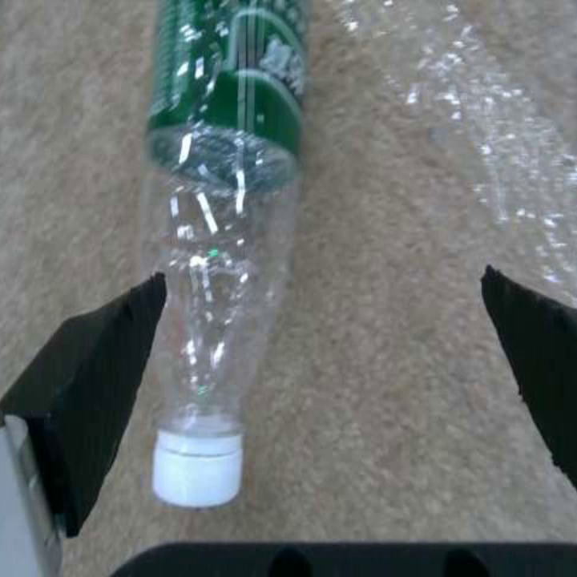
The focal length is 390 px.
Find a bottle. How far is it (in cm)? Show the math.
Position in the image: (223, 241)
Endpoints: (141, 247), (290, 256)
Span in pixels = sqrt((290 - 141)^2 + (256 - 247)^2) = 149 px
Real span: about 5.5 cm
Distance from the camera = focal length * real span / span in pixels = 390 * 5.5 / 149 = 14.4 cm
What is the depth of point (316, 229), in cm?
18.2
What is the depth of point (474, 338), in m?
0.170
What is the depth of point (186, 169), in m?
0.132
